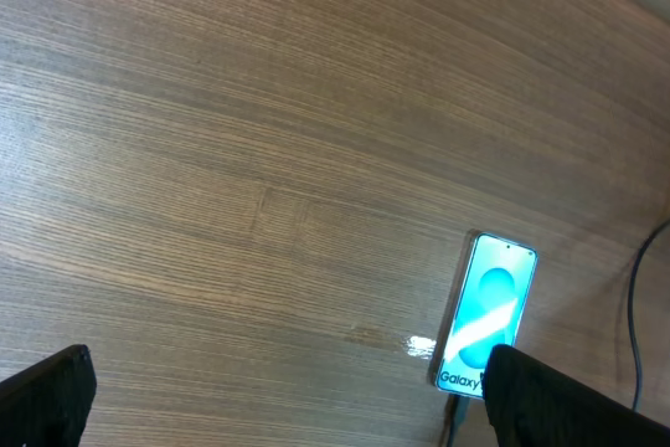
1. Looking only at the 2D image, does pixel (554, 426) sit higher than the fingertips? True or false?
False.
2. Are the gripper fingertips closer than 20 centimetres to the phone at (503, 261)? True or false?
False.
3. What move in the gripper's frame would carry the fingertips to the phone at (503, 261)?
19.3 centimetres to the right, 11.9 centimetres down, 24.5 centimetres forward.
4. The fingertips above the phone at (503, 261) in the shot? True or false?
False.
